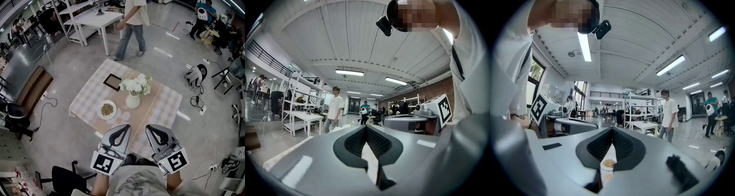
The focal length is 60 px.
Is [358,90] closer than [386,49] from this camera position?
No

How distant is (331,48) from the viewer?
1.408m

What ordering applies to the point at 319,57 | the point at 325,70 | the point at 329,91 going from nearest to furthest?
1. the point at 319,57
2. the point at 325,70
3. the point at 329,91

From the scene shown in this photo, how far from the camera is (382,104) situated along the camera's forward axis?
5924 mm

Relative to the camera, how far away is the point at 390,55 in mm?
1623

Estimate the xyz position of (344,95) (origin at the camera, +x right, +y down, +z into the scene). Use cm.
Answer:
(-205.8, -18.7, 507.5)

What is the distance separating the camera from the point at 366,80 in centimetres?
367.1

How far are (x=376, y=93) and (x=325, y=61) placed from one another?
4381 millimetres

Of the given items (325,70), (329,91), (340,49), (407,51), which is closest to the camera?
(407,51)

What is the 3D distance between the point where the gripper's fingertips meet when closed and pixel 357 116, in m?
5.564

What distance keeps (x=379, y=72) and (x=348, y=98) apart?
3822 millimetres

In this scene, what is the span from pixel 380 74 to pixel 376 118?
9.860ft

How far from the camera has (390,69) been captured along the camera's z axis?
88.76 inches

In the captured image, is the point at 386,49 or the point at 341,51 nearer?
the point at 386,49

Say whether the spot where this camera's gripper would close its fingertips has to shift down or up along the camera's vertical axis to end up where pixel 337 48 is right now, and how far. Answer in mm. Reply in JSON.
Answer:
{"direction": "up", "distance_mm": 1645}

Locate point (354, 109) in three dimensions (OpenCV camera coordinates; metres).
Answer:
(-1.221, 1.142, 5.470)

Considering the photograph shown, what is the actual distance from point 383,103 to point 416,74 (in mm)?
4324

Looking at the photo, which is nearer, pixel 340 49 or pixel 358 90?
pixel 340 49

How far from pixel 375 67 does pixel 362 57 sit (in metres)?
0.634

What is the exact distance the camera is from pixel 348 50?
1571mm

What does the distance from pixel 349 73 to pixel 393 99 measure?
4.908 m

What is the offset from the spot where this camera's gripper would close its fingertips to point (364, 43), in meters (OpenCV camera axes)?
(-0.073, -1.608, 1.201)

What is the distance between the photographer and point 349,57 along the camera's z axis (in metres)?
1.885

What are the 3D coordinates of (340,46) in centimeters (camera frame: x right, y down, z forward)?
(-82.9, -161.0, 137.0)

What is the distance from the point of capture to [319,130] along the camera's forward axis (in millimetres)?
1398

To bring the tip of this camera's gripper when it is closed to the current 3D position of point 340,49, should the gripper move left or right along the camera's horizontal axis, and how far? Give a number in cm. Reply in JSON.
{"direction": "left", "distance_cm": 86.8}

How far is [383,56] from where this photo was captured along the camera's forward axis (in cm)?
172.3
